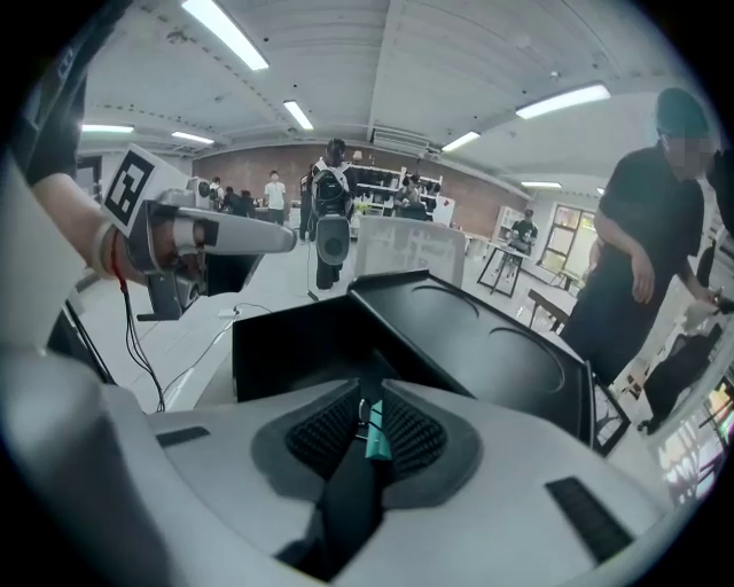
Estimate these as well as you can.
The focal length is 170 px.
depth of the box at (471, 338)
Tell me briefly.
The estimated depth of the box at (471, 338) from the camera is 14 cm.
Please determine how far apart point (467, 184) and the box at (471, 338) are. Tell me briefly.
From point (467, 184) to the box at (471, 338) it is 570 cm.
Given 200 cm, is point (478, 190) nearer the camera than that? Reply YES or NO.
NO
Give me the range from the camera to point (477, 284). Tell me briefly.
The camera sees point (477, 284) at a depth of 284 cm.
